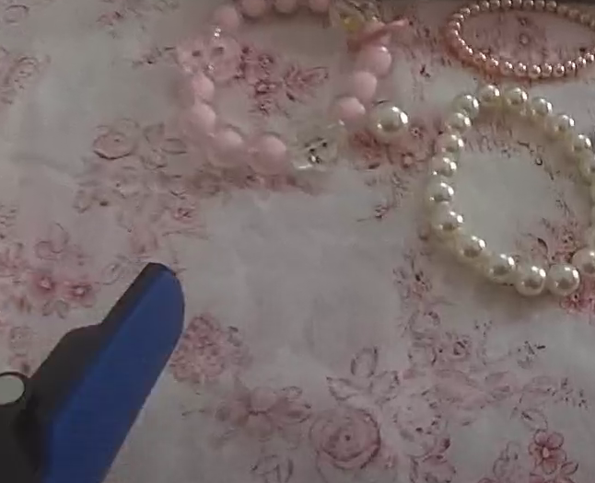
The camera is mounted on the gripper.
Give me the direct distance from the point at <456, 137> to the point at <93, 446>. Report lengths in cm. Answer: 13.6 cm
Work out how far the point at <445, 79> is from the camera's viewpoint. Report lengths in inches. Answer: 7.5 in
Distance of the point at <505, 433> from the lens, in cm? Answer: 13.1 cm
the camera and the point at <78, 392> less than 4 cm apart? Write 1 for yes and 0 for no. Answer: 0
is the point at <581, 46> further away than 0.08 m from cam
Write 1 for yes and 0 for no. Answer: 1
